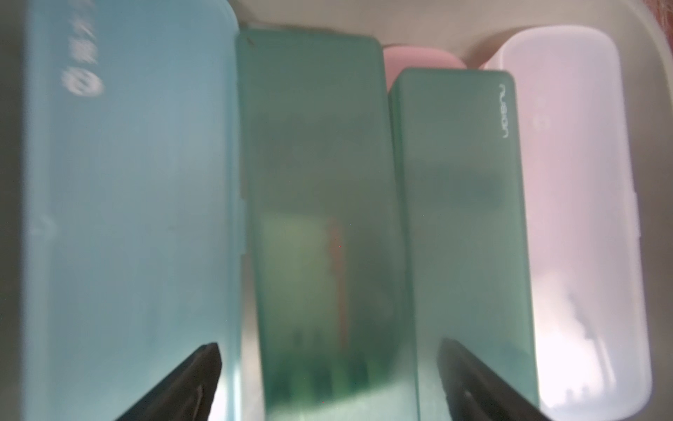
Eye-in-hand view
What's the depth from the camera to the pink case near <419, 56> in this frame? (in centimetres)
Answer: 15.4
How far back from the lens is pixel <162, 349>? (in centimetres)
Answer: 11.6
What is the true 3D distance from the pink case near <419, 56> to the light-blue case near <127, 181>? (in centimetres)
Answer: 18.2
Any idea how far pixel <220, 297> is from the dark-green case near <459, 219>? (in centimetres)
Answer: 13.0
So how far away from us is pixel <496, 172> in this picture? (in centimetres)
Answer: 12.6
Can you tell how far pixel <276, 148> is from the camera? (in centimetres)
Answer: 10.8
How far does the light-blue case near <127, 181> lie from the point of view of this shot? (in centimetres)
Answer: 11.6
